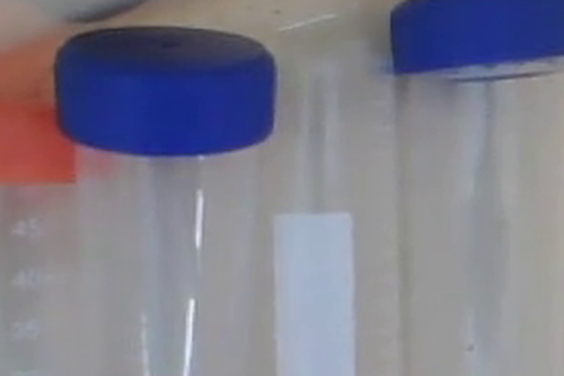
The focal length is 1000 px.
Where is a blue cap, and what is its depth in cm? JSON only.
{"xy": [139, 90], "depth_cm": 14.9}
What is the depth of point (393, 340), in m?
0.198
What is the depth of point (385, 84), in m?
0.189
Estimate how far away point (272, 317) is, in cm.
19.5
